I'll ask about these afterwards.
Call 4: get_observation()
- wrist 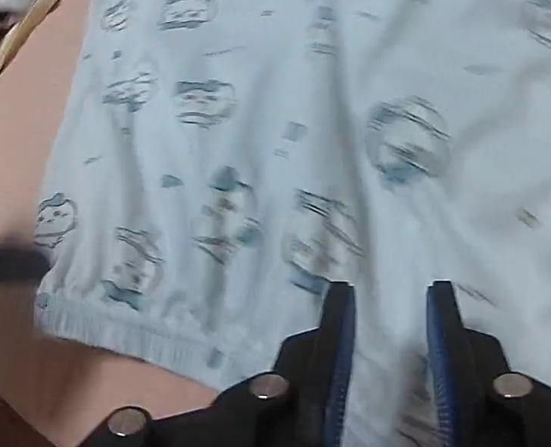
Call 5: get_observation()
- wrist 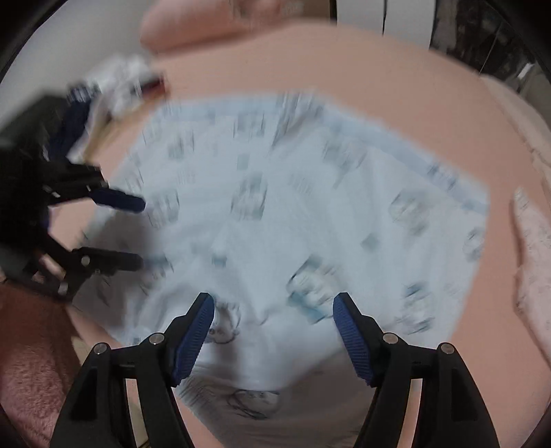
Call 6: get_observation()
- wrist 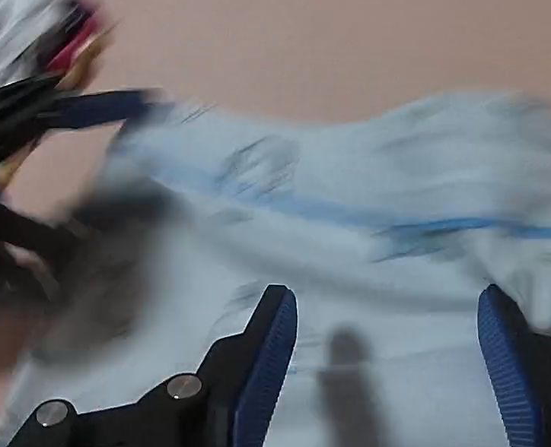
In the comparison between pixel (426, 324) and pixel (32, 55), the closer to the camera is pixel (426, 324).
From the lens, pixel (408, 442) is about fourteen centimetres away.
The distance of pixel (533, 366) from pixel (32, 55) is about fifty centimetres.
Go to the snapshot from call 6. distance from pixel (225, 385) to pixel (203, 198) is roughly thirteen centimetres
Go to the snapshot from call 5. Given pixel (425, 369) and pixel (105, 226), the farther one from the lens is pixel (105, 226).
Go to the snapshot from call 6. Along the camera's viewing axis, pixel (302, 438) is sixteen centimetres out.
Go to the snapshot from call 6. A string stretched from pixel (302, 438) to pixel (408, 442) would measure four centimetres.
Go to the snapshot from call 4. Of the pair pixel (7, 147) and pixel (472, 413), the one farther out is pixel (7, 147).
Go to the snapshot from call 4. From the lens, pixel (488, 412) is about eight centimetres away.
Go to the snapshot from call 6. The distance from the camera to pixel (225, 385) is nine centimetres.
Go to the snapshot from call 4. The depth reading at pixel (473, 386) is eight centimetres.
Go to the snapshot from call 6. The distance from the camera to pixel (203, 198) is twenty-one centimetres.
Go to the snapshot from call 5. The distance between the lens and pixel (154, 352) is six centimetres.
